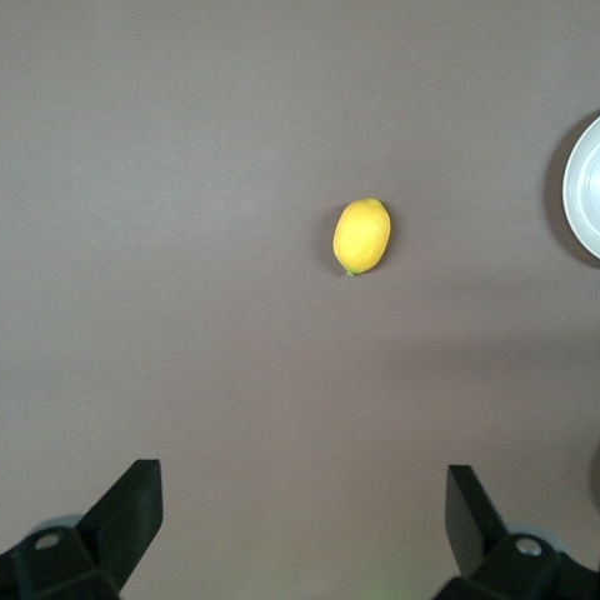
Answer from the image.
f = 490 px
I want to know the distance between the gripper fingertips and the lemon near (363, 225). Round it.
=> About 40 centimetres from the lemon near (363, 225).
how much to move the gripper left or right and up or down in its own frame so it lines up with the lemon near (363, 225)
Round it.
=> Go 4 centimetres to the right and 12 centimetres up.
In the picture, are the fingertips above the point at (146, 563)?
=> Yes.
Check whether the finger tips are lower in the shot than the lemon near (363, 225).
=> Yes.
